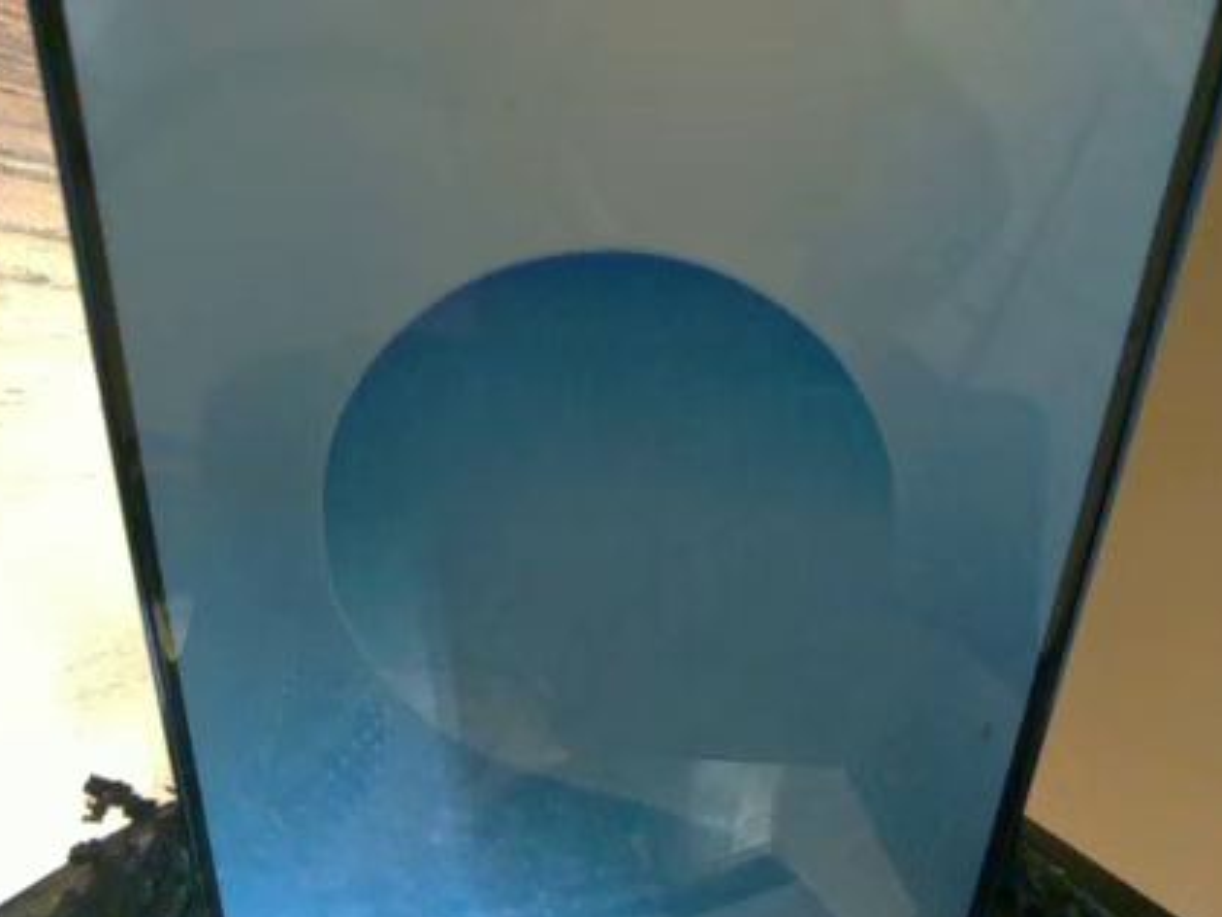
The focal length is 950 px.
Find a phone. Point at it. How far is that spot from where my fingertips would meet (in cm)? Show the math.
Where the fingertips would meet: pixel (600, 860), depth: about 9.5 cm
Phone: pixel (624, 307), depth: about 6.9 cm
Ahead = object depth - fingertip depth = 6.9 - 9.5 = -2.6 cm
Right of the fingertips: about 0.2 cm
Down from the fingertips: about -5.0 cm
Total distance = sqrt(ahead^2 + right^2 + down^2) = sqrt((-2.6)^2 + 0.2^2 + (-5.0)^2) = 5.6 cm
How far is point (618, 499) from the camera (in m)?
0.075
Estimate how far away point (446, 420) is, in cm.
7.2
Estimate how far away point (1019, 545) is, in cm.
7.7
